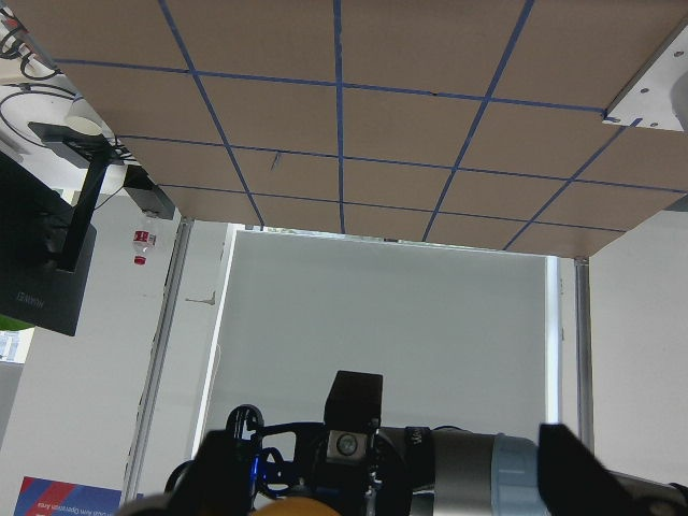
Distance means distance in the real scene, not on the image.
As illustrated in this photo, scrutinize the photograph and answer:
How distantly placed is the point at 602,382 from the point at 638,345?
0.26m

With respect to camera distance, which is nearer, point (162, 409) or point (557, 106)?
point (557, 106)

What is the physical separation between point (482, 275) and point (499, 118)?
1803 mm

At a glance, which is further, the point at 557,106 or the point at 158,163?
the point at 158,163

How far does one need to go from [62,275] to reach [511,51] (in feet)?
3.68

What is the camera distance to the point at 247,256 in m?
2.60

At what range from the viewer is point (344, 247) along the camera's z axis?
2.61 metres

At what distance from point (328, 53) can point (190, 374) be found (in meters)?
2.00

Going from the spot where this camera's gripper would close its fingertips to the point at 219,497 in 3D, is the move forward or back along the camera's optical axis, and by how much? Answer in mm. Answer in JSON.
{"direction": "back", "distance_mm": 31}

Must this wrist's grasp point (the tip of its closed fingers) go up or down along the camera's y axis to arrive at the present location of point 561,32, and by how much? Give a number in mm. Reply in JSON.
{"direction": "up", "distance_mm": 356}

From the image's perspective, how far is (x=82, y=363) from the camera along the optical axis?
7.759 ft

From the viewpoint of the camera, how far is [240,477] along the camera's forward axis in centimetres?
33.3

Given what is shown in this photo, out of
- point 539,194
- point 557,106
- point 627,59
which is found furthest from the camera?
point 539,194

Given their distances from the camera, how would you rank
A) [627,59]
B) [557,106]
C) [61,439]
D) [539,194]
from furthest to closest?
[61,439], [539,194], [557,106], [627,59]

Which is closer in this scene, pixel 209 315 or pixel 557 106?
pixel 557 106

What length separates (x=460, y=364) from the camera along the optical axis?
8.030 ft

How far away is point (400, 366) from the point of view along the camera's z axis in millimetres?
2448

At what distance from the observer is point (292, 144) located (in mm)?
1001

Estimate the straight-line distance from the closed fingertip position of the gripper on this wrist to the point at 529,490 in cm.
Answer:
31.4

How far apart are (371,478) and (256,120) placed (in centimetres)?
76.7

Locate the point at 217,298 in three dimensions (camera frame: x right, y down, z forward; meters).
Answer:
(-0.638, 0.193, 2.498)

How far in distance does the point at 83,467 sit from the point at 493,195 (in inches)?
85.04

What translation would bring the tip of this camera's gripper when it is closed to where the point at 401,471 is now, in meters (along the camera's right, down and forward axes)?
(0.031, 0.104, 0.220)

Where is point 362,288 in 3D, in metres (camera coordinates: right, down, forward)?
(0.089, 0.148, 2.551)

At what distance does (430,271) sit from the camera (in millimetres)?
2575

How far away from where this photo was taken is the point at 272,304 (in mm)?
2528

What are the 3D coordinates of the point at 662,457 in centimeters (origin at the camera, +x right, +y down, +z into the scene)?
(144.2, 89.9, 225.6)
